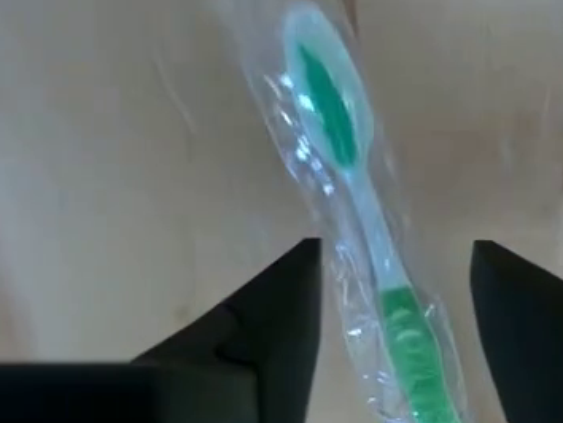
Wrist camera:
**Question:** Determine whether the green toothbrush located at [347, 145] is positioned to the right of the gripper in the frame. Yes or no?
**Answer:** no

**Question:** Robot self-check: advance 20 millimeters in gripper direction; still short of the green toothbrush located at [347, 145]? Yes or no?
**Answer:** no

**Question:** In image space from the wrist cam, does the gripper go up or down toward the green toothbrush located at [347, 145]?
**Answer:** up

